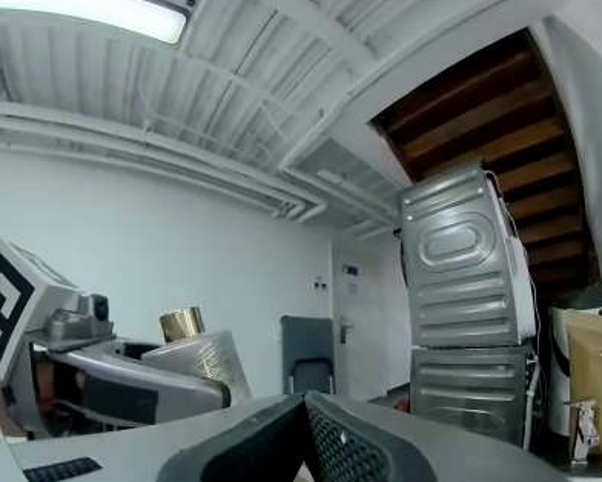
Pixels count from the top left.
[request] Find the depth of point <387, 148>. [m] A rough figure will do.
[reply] approx. 1.79 m
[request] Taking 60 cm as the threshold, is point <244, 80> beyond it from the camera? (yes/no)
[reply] yes
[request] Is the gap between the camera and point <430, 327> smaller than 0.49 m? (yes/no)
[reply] no
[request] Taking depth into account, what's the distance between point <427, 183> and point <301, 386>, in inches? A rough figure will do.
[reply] approx. 74 in
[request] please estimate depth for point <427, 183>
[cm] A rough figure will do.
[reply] approx. 111 cm
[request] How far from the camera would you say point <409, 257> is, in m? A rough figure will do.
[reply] approx. 1.09 m
